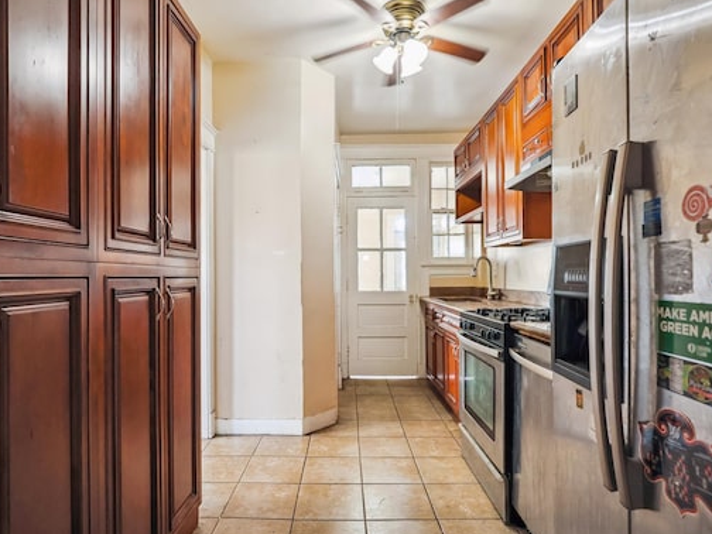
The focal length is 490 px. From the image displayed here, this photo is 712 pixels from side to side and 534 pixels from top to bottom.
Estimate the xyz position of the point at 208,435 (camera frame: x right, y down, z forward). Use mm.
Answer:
(-1025, 1169, 3373)

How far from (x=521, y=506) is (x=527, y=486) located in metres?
0.13

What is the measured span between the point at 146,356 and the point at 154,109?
0.88 metres

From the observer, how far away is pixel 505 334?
225cm

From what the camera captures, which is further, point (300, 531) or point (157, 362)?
point (300, 531)

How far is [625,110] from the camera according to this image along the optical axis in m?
1.11

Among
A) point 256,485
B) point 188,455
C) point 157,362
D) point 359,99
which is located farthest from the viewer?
point 359,99

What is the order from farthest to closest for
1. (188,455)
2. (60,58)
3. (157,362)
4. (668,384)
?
(188,455) → (157,362) → (60,58) → (668,384)

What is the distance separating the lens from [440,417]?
3941 millimetres

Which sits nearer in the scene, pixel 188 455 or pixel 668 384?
pixel 668 384

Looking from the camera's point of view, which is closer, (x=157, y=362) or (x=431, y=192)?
(x=157, y=362)

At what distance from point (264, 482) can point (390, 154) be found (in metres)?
3.72

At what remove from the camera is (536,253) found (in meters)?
3.83

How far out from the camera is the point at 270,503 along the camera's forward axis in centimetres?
245

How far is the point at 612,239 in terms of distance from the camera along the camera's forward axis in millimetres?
1054

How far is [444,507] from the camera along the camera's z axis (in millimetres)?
2413

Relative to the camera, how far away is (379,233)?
17.7ft

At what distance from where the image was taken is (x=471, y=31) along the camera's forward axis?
3.06m

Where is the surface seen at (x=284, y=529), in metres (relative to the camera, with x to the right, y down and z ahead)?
(-0.32, 1.18, 2.21)

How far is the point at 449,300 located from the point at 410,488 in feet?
7.97

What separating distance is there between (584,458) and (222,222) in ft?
9.14

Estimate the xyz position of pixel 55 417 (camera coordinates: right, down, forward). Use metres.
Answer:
(-0.72, 0.36, 1.16)

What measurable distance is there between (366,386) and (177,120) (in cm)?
365
